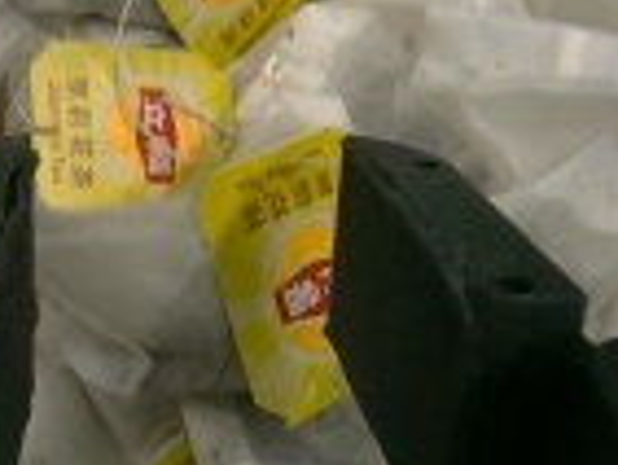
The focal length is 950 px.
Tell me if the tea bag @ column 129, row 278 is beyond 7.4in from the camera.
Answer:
No.
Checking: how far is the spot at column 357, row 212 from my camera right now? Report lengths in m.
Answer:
Its depth is about 0.096m.
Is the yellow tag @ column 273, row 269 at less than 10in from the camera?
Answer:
Yes.
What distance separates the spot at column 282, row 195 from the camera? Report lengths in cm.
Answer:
Roughly 12.0cm.
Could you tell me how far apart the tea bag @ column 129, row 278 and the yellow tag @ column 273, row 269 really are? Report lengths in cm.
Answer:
My estimate is 1.9cm.
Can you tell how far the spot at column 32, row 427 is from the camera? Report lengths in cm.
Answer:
Estimated at 12.1cm.
